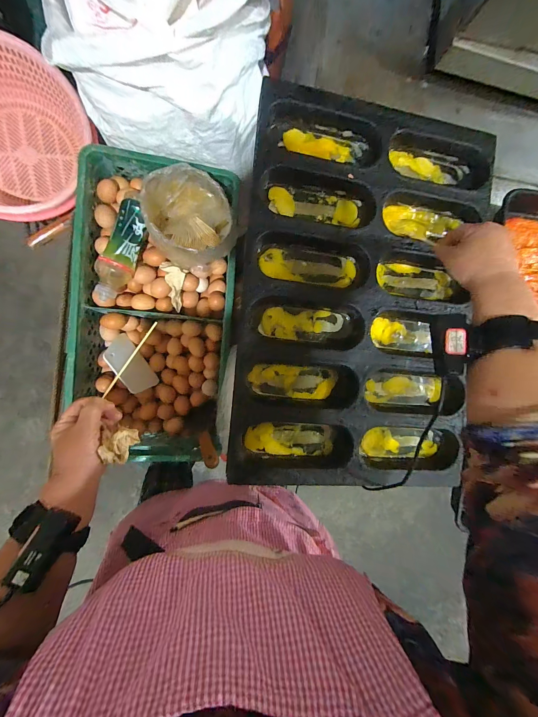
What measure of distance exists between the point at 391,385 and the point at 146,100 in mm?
654

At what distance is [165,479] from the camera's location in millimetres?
752

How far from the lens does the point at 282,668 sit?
18.4cm

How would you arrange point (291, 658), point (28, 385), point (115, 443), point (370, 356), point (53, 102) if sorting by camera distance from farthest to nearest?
point (28, 385), point (53, 102), point (370, 356), point (115, 443), point (291, 658)

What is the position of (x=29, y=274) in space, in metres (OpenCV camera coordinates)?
(-0.899, -0.316, 1.055)

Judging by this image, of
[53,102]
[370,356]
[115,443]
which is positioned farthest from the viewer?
[53,102]

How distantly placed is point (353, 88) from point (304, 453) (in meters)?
0.65

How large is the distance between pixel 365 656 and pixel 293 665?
0.164 ft

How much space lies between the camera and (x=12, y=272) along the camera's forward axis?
3.403 ft

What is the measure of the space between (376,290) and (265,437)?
0.955 feet

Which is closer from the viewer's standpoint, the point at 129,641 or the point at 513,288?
the point at 129,641

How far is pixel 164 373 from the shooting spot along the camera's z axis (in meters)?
0.75

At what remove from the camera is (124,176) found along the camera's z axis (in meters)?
0.67

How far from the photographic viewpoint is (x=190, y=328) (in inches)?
27.22

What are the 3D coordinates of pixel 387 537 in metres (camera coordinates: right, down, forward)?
(0.590, 0.890, 1.393)

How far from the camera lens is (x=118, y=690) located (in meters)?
0.17

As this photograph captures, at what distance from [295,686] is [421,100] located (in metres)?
0.80

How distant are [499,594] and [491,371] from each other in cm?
19.2

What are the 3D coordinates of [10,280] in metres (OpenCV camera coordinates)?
(-0.957, -0.291, 1.041)

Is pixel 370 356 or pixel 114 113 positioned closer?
pixel 370 356

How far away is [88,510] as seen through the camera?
364mm

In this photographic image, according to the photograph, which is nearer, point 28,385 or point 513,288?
point 513,288

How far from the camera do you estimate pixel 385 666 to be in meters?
0.18
